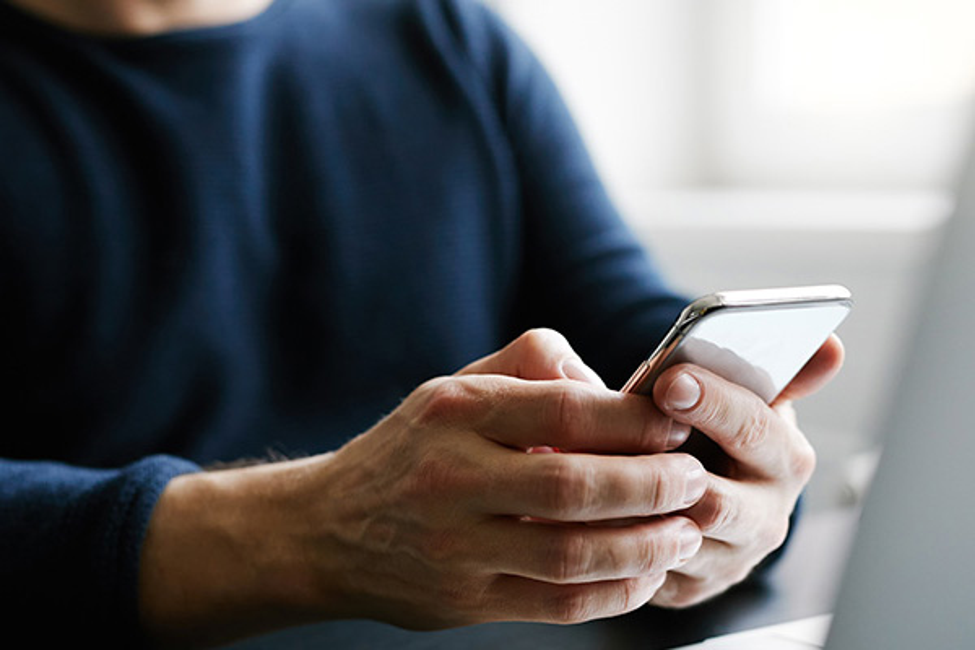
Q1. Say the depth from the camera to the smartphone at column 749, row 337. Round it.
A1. 57 cm or so.

